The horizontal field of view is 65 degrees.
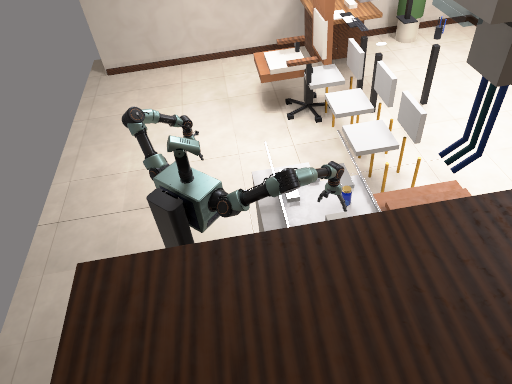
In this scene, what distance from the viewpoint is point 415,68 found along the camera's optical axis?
5283 millimetres

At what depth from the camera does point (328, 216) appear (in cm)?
225.5

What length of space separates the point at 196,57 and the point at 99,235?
338.1cm

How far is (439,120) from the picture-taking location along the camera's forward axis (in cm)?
441.1

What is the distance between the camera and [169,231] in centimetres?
194.7

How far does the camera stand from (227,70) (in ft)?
18.765

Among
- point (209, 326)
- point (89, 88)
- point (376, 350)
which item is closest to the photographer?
point (376, 350)

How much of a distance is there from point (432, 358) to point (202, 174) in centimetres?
134.3

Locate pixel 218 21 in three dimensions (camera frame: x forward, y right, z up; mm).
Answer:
(5674, -532, 2420)

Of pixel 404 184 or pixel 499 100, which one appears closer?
pixel 499 100

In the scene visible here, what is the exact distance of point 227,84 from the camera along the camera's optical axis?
5.424m

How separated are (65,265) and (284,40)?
127.68 inches

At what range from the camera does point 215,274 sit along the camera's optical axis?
43.18 inches

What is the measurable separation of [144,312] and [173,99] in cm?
456.9

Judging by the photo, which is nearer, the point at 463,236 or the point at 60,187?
the point at 463,236

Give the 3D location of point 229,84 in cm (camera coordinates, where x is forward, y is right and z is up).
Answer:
(541.9, -35.9, 145.7)

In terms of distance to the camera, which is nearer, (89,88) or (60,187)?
(60,187)

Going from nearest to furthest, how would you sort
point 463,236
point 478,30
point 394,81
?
point 463,236
point 478,30
point 394,81

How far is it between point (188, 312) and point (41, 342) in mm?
2469

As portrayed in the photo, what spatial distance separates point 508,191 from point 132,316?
1151mm

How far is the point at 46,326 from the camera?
299.6cm

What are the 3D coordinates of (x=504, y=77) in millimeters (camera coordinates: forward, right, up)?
(1241, 772, 355)

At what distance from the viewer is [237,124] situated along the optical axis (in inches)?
185.34
